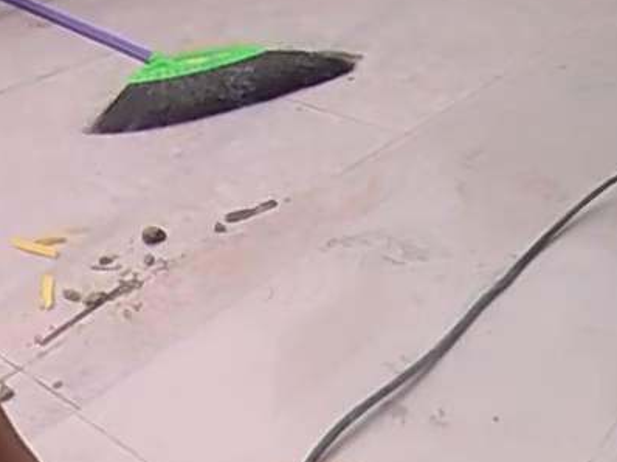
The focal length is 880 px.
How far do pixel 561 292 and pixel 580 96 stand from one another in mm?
579

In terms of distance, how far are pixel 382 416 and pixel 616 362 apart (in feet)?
0.603

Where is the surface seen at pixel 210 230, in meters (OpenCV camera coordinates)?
(-0.109, -0.001, 0.989)

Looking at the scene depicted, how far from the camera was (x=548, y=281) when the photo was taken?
731 millimetres

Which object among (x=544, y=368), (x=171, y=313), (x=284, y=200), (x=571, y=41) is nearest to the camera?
(x=544, y=368)

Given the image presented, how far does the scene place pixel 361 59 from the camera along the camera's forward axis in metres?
1.362

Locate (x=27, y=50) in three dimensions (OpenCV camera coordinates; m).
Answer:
(-0.467, -0.302, 1.487)

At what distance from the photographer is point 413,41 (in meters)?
1.414

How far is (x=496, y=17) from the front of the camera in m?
1.467

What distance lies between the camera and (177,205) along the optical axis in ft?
3.358

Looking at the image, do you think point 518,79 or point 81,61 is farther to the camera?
point 81,61

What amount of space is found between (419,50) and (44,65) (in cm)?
60.1

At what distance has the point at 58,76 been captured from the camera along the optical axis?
1.361m

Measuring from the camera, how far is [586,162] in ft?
2.879

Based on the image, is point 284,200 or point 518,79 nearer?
point 284,200

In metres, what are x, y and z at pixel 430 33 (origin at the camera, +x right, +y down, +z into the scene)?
(0.202, -0.329, 1.434)

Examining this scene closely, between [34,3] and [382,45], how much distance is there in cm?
63.5

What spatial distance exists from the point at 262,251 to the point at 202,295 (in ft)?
0.300

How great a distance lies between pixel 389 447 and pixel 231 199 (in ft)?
1.674

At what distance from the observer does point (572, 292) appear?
2.364 feet

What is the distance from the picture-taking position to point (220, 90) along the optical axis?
4.064 ft

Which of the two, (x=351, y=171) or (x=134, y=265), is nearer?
(x=134, y=265)

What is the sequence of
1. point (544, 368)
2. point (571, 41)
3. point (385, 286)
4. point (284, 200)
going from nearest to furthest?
point (544, 368) < point (385, 286) < point (284, 200) < point (571, 41)
